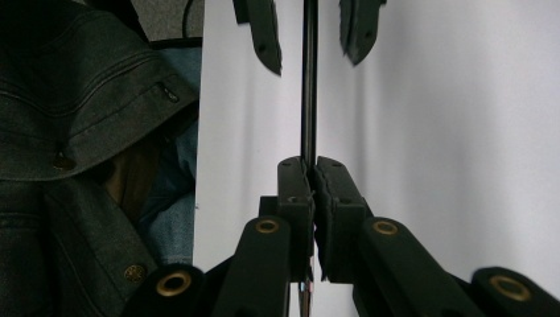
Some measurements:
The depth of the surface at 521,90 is 19.5 cm.
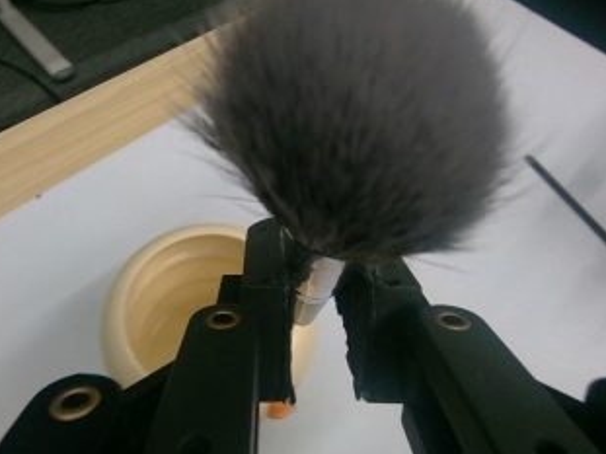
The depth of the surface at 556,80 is 48.9 cm.
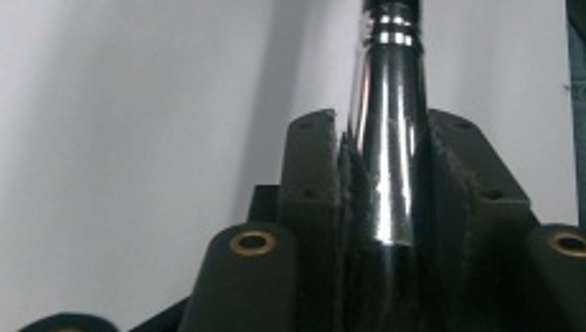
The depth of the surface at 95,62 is 19.9 cm.
